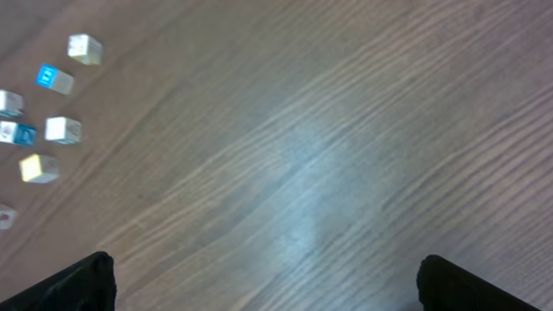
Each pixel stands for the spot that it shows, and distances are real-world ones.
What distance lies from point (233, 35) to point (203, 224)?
0.256 m

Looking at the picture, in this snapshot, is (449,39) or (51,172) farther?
(51,172)

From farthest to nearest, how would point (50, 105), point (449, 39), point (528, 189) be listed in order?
point (50, 105) > point (449, 39) > point (528, 189)

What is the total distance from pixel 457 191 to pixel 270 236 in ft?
0.691

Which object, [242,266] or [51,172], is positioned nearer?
[242,266]

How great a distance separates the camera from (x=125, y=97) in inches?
17.39

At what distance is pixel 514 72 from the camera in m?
0.329

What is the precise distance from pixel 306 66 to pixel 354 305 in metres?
0.285

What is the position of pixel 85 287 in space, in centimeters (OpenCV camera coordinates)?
(-5.0, 3.4, 7.8)

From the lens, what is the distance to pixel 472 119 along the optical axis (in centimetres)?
33.1

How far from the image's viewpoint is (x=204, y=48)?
0.425 meters

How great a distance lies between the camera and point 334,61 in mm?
377

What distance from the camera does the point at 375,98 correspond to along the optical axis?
35.9cm

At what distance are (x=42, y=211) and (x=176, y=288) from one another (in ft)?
0.807

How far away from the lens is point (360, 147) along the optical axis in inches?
13.91

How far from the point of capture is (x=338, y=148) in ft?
1.179

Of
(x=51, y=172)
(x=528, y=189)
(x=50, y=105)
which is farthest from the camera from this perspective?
(x=50, y=105)

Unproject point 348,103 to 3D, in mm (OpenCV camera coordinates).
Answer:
(86, -62, 365)

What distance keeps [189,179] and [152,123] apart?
0.101 meters

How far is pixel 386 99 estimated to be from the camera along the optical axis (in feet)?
1.167

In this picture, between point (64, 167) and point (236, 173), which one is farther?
point (64, 167)

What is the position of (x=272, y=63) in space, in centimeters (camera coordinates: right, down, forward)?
(-0.5, -11.9, 39.7)

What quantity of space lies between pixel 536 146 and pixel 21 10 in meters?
0.715
